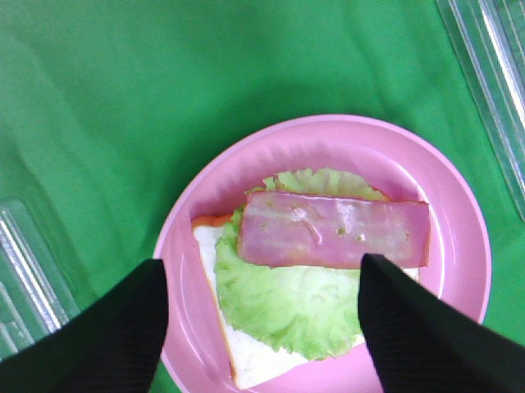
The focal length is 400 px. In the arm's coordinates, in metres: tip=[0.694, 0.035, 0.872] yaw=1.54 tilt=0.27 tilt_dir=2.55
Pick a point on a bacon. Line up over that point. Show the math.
Bacon: pixel (289, 229)
Going straight down, the gripper lands at: (225, 201)
Gap right in the image ≈ 0.035 m
Gap up in the image ≈ -0.012 m
Image right, in the arm's axes = (cos(yaw), sin(yaw)) = (cos(1.54), sin(1.54)) = (0.031, 1.000)
Image up, in the arm's axes = (-sin(yaw), cos(yaw)) = (-1.000, 0.031)
Move = gap right · image right + gap up · image up = 0.035 · (0.031, 1.000) + (-0.012) · (-1.000, 0.031) = (0.013, 0.035) m
New position = tip + move = (0.694, 0.035) + (0.013, 0.035) = (0.707, 0.070) m
Distance to move = √(0.013² + 0.035²) = 0.037 m
Lined up to begin with (within 0.02 m)? 0.037 ≥ 0.02, so no
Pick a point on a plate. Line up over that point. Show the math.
Plate: pixel (396, 161)
Going straight down, the gripper lands at: (225, 201)
Gap right in the image ≈ 0.107 m
Gap up in the image ≈ 0.026 m
Image right, in the arm's axes = (cos(yaw), sin(yaw)) = (cos(1.54), sin(1.54)) = (0.031, 1.000)
Image up, in the arm's axes = (-sin(yaw), cos(yaw)) = (-1.000, 0.031)
Move = gap right · image right + gap up · image up = 0.107 · (0.031, 1.000) + 0.026 · (-1.000, 0.031) = (-0.023, 0.108) m
New position = tip + move = (0.694, 0.035) + (-0.023, 0.108) = (0.671, 0.143) m
Distance to move = √((-0.023)² + 0.108²) = 0.110 m
Lined up to begin with (within 0.02 m)? 0.110 ≥ 0.02, so no
